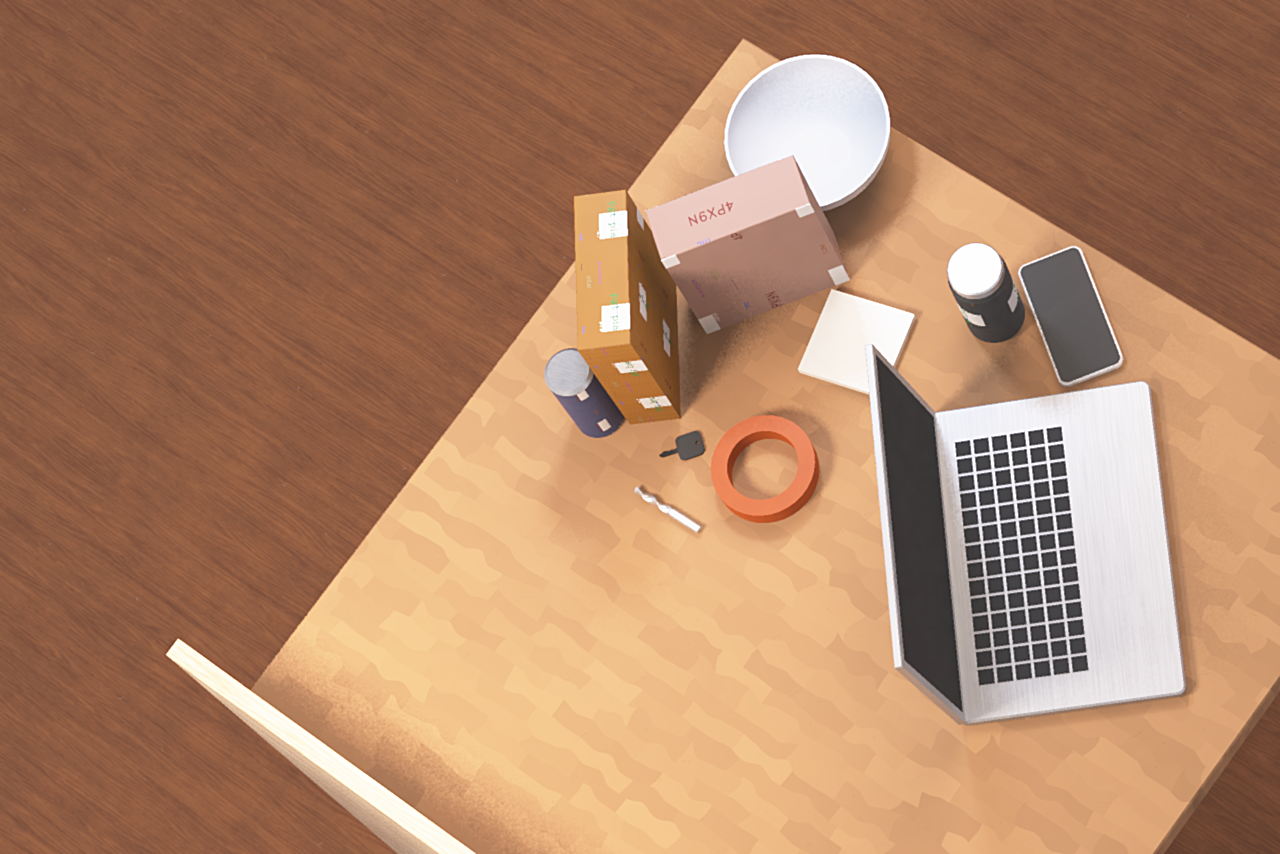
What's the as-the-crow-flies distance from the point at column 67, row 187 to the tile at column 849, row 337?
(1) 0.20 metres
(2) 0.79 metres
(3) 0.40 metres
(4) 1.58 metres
4
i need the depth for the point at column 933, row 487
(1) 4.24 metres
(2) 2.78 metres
1
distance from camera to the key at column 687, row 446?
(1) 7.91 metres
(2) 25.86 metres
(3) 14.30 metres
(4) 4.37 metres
4
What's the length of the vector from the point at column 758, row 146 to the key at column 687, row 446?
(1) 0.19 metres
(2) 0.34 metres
2
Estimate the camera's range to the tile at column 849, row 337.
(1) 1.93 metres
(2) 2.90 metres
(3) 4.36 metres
3
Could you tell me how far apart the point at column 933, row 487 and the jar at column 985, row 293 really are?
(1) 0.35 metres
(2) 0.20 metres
2
